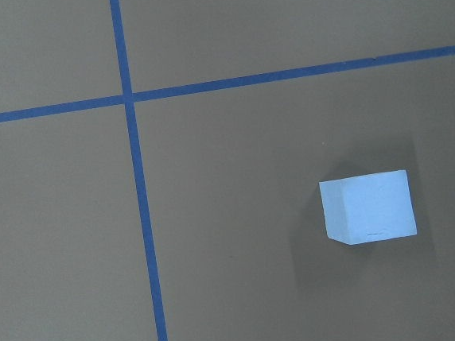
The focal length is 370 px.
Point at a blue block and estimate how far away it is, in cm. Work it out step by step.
Location: (367, 207)
Endpoints: (325, 215), (410, 201)
Size in the image = √((410 - 325)² + (215 - 201)²) = 86 px
True size ≈ 7.9 cm
Depth = focal length × true size / size in the image = 370 × 7.9 / 86 = 34.0 cm
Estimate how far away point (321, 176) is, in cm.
39.3
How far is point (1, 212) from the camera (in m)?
0.393
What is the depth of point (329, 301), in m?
0.387
